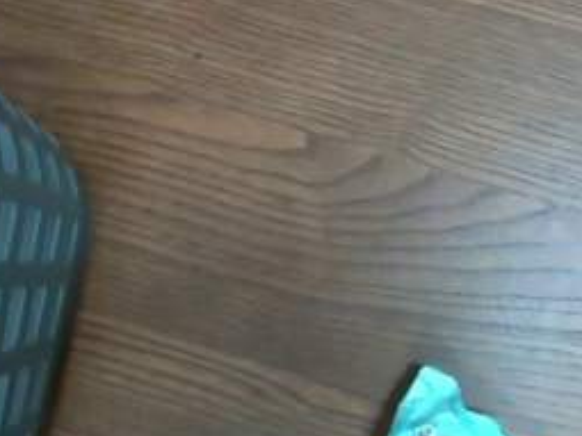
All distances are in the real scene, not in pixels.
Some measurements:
Distance between the point at (361, 67) and the point at (5, 240) please
No need to be exact. Don't use digits. Nineteen centimetres
How far away from the viewer does the point at (329, 19) sit? No need to be exact. Don't use digits. Forty centimetres
Please verify whether the lens is less than 70 centimetres from the point at (361, 67). Yes
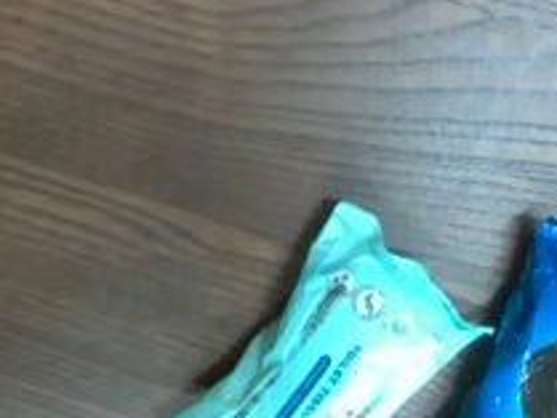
Distance between the point at (9, 259) and the point at (225, 46) please
No need to be exact. Don't use digits. Fourteen centimetres
How far away from the viewer does the point at (131, 216) sit? No need to be exact. Don't use digits. Forty centimetres
Please verify whether the lens is less than 16 centimetres from the point at (273, 99). No
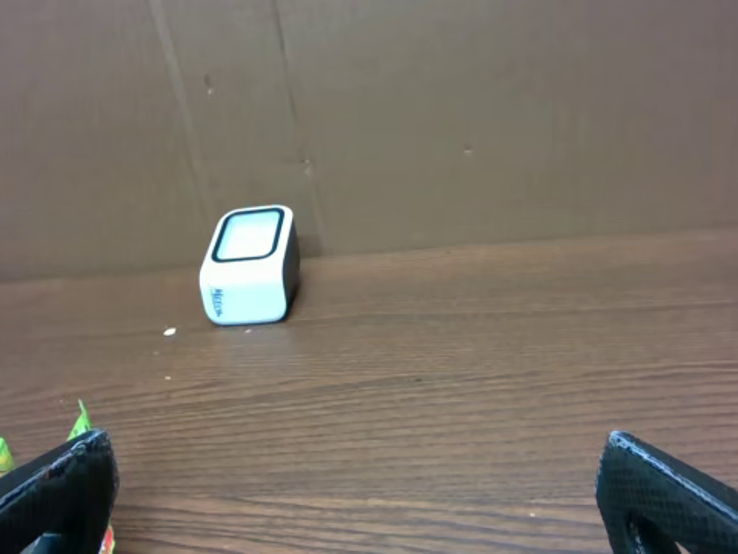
Distance between the point at (315, 340) and the point at (354, 417) please
No need to be exact. Don't use digits. Twelve centimetres
How far away from the viewer does the point at (315, 340) sit? No need to be exact. Don't use digits. Forty-seven centimetres
Please verify whether the lens is less than 30 centimetres from the point at (326, 383). No
